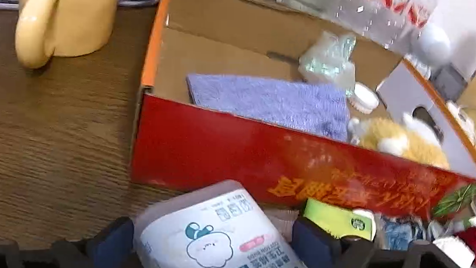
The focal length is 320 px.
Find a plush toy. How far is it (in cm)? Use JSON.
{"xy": [415, 142], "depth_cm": 24.2}
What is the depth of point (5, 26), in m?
0.262
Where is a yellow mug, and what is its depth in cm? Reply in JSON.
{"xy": [66, 18], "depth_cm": 22.8}
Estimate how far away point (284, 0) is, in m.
0.458
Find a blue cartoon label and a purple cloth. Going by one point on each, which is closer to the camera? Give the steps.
Blue cartoon label: at (210, 248), depth ≈ 12.2 cm
Purple cloth: at (309, 108), depth ≈ 26.6 cm
Comparison: 12.2 < 26.6
Answer: blue cartoon label
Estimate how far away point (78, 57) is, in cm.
26.3
